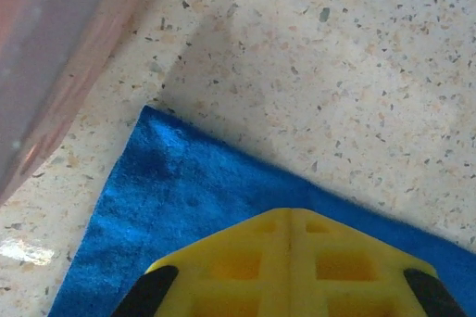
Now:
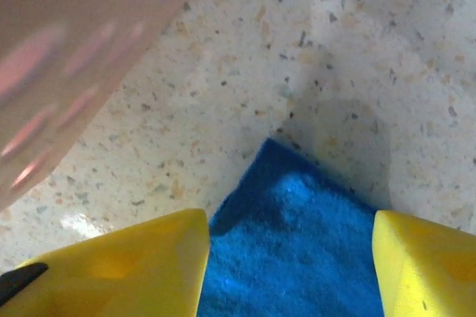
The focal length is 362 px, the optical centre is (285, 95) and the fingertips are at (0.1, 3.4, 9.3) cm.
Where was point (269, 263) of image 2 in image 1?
[162, 209]
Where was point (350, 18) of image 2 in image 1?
[200, 3]
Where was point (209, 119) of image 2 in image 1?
[93, 96]
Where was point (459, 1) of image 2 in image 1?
out of view
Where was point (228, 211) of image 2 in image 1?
[119, 171]
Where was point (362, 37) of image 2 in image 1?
[212, 18]
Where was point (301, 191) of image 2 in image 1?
[178, 143]
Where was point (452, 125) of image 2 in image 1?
[296, 81]
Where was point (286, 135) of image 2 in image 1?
[162, 103]
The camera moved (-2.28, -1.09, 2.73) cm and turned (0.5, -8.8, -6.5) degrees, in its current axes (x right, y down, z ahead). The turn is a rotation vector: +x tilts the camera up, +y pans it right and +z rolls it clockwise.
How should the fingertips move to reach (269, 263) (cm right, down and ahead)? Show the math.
Same point in image 1: (162, 209)
Lens distortion: small
Corrected for the turn = (162, 209) rotated by (-0.5, 8.8, 6.5) degrees = (209, 197)
Shift in y = 197 - 263 = -66 px
Pixels from centre = 197 - 95 = 102 px
Depth = (focal length * move down - pixels from centre * move ahead) / shift = (362 * (-1.09) - 102 * 2.73) / (-66) = (-394.58 - 278.46) / (-66) = -673.04 / (-66) = 10.2 cm
Right of the camera = (x - centre x) * depth / focal length = (269 - 285) * 10.2 / 362 = -0.5 cm
Down from the camera = (y - centre y) * depth / focal length = (263 - 95) * 10.2 / 362 = 4.7 cm
From the fingertips = (right, down, depth) - fingertips = (-0.5, 4.7, 10.2) - (0.1, 3.4, 9.3) = (-0.6, 1.3, 0.9) cm
Between the fingers? maybe
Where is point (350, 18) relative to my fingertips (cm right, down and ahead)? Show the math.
Same point in image 1: (200, 3)
Lens distortion: small
Corrected for the turn = (200, 3) rotated by (-0.5, 8.8, 6.5) degrees = (267, 3)
Shift in x = 267 - 350 = -83 px
Pixels from centre = 267 - 285 = -18 px
Depth = (focal length * move right - pixels from centre * move ahead) / shift = (362 * (-2.28) - (-18) * 2.73) / (-83) = (-825.36 - (-49.14)) / (-83) = -776.22 / (-83) = 9.4 cm
Right of the camera = (x - centre x) * depth / focal length = (350 - 285) * 9.4 / 362 = 1.7 cm
Down from the camera = (y - centre y) * depth / focal length = (18 - 95) * 9.4 / 362 = -2.0 cm
From the fingertips = (right, down, depth) - fingertips = (1.7, -2.0, 9.4) - (0.1, 3.4, 9.3) = (1.6, -5.4, 0.1) cm
Between the fingers? no
